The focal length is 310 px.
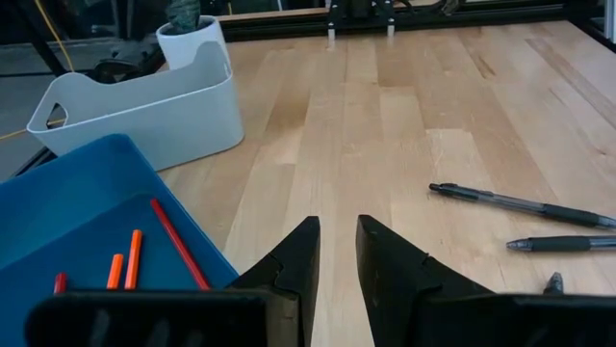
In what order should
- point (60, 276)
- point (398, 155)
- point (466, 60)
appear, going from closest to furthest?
point (60, 276) < point (398, 155) < point (466, 60)

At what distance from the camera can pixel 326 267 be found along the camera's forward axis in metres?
0.240

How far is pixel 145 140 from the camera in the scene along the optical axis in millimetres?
311

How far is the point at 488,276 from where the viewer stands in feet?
0.729

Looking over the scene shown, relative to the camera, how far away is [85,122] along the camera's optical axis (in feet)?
0.910

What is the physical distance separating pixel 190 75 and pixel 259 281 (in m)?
0.407

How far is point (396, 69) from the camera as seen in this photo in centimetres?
46.0

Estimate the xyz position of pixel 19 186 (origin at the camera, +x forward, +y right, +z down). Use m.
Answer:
(0.257, -0.242, 0.008)

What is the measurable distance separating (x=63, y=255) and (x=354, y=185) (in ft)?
0.886

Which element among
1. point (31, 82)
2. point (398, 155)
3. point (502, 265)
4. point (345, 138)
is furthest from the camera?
point (31, 82)

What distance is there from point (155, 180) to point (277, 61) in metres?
0.341

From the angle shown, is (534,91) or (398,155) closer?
(398,155)

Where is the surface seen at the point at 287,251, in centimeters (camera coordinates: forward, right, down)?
(7.6, -0.6, 1.8)

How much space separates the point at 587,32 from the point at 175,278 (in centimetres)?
67.5

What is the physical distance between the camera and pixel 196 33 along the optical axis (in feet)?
1.487

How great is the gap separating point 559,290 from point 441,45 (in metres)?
0.419

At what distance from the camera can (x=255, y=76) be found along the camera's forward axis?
492mm

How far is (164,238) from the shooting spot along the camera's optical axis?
276mm

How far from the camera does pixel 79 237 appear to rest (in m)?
0.287

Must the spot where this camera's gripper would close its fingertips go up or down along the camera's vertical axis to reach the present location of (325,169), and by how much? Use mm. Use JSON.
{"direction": "up", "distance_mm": 27}

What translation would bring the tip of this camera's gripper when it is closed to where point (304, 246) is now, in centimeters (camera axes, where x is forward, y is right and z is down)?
(-3.1, -1.2, -0.2)

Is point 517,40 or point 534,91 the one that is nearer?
point 534,91

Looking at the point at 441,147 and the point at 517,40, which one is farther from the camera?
the point at 517,40

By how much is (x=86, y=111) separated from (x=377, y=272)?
438 millimetres

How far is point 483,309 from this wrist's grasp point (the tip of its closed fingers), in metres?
0.070

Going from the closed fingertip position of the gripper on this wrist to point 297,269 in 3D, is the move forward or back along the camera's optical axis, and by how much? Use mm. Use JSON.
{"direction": "back", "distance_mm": 43}

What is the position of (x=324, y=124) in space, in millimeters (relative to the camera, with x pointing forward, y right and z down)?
(378, 17, -63)
